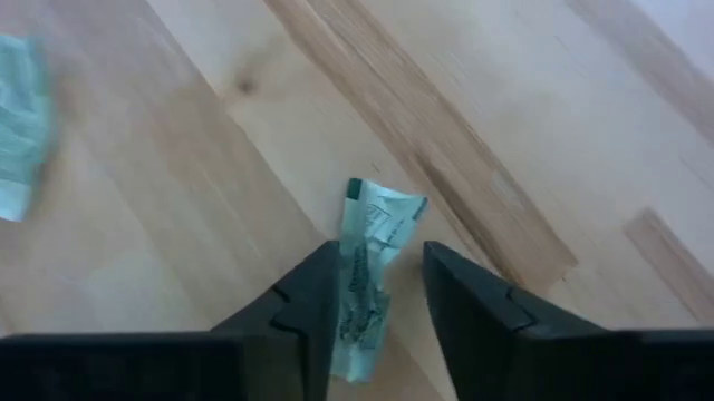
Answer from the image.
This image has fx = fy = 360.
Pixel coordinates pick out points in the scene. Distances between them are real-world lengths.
Operator: Based on this photo, what's the distance between the spot at x=165, y=148 and the spot at x=128, y=40?
Robot: Approx. 4.2 centimetres
Operator: Tell me the distance from the viewpoint to the spot at x=165, y=148.
Robot: Approx. 12.0 centimetres
Operator: What depth would a depth sensor at the camera report for the spot at x=411, y=202?
Robot: Approx. 11.2 centimetres
Operator: How far away does the spot at x=133, y=234 sit from the point where this was shot?
Robot: Approx. 11.6 centimetres
Operator: Depth to the spot at x=596, y=115, please.
Robot: Approx. 11.7 centimetres
Operator: the depth at the spot at x=143, y=284?
Robot: Approx. 11.4 centimetres
